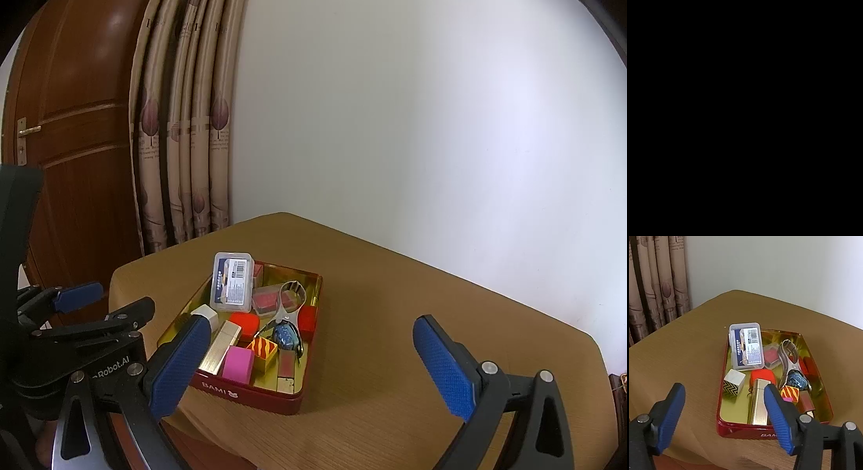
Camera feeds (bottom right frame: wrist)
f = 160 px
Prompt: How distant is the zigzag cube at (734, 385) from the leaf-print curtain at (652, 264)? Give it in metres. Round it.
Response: 0.75 metres.

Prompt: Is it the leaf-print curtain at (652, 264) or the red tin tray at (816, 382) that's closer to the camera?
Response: The red tin tray.

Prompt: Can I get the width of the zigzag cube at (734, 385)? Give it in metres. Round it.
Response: 0.04 metres.

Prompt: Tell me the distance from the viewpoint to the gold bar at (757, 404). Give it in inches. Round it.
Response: 9 inches.

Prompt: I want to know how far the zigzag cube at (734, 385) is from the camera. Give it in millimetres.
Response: 270 millimetres.

